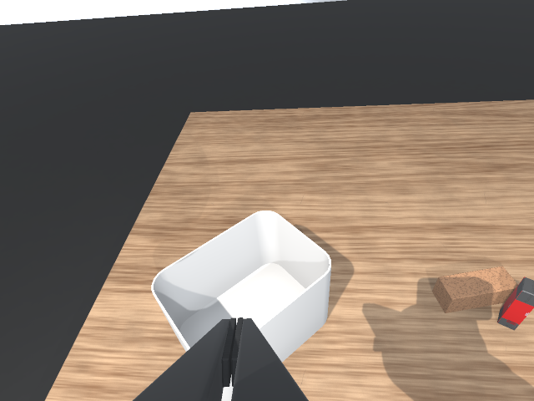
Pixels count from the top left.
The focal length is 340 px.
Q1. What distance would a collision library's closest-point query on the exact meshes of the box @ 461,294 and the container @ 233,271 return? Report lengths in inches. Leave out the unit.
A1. 6.1

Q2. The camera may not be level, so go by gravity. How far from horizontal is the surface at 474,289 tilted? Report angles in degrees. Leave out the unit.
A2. 0

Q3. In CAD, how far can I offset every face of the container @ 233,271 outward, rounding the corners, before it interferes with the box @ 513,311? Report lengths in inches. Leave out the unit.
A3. 8.6

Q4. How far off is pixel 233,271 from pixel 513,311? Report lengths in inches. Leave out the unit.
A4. 14.3

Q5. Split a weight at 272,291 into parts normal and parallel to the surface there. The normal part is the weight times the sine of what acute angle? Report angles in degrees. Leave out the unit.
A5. 90

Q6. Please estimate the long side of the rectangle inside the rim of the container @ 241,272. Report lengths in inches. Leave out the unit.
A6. 7.1

